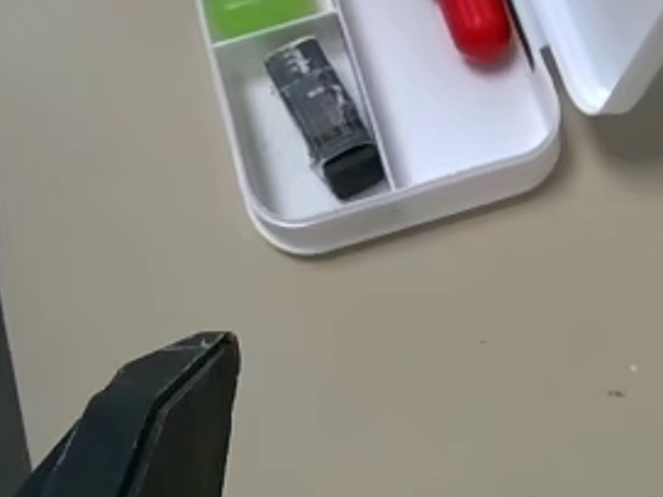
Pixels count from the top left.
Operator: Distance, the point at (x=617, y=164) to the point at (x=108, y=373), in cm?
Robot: 14.3 centimetres
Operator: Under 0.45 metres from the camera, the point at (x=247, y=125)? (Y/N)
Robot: Y
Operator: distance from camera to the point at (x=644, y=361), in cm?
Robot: 22.8 centimetres
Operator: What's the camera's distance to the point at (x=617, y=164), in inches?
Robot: 9.9 inches
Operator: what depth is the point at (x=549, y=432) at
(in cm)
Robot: 22.5 centimetres
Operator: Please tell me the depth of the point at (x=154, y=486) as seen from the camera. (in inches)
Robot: 3.7 inches
